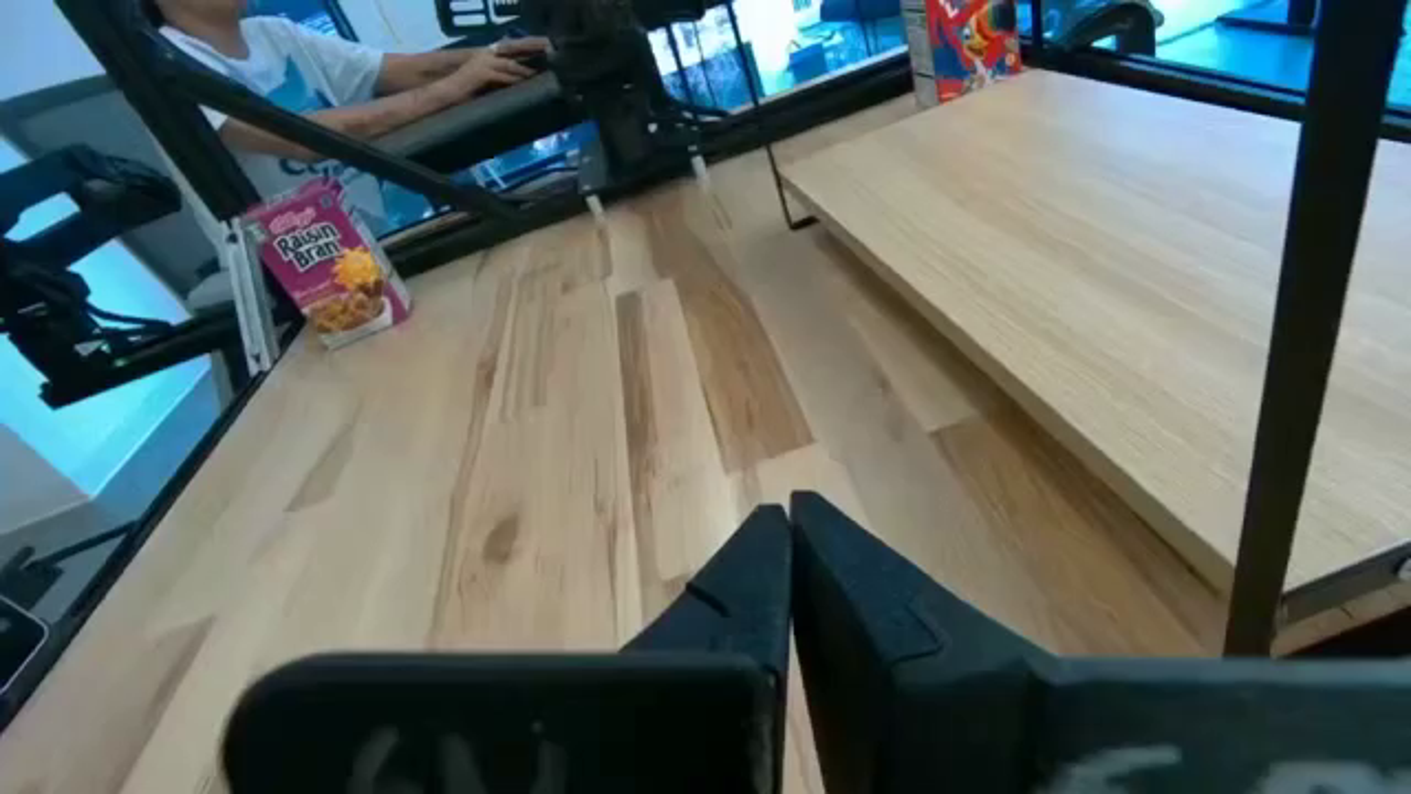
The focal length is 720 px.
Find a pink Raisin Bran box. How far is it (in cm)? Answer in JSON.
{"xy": [320, 252], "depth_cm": 57.2}
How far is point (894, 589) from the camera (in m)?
0.072
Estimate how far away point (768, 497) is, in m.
0.305
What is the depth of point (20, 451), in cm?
216.4
